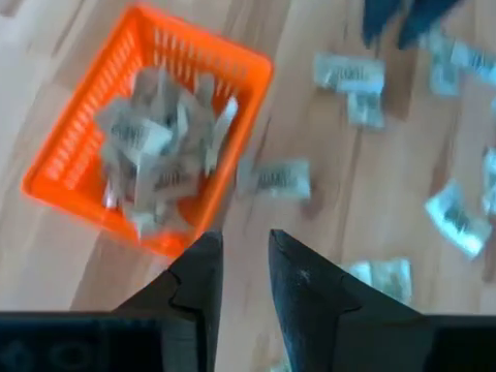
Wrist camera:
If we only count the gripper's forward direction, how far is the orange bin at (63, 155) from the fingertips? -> 11.8 centimeters
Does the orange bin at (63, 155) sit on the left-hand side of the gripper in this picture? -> yes
